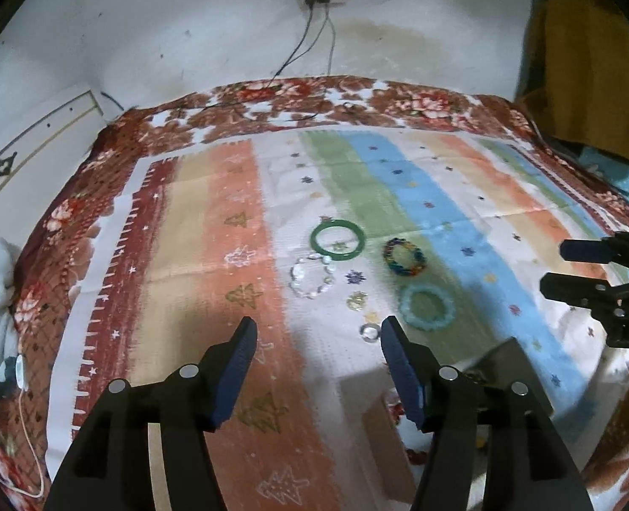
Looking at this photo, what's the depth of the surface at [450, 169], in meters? Its depth is about 0.529 m.
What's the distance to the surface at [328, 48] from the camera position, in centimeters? About 80.0 cm from the camera.
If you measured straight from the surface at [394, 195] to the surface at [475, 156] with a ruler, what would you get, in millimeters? approx 401 mm
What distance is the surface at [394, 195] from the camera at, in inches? It's 17.4 in away.
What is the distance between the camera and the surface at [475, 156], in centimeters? Somewhere near 60.9 cm.
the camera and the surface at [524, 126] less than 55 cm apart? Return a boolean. False
